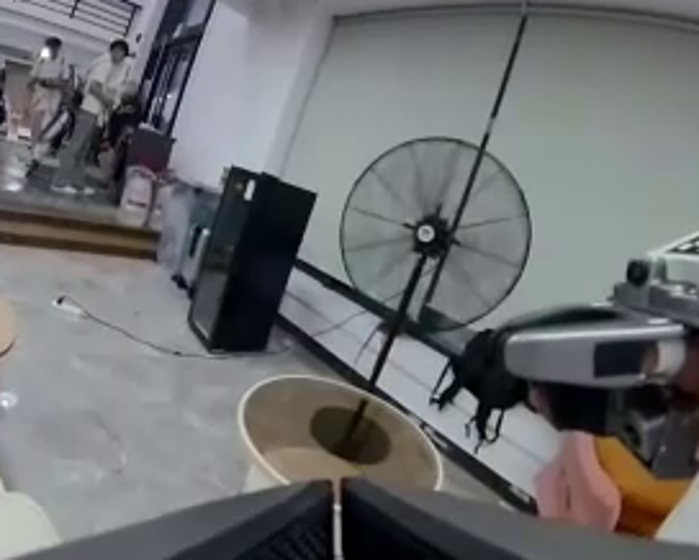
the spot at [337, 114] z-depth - 117.8 in.
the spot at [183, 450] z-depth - 52.0 in.
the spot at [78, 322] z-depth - 72.5 in.
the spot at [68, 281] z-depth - 88.2 in.
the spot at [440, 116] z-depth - 94.0 in.
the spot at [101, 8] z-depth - 242.3 in.
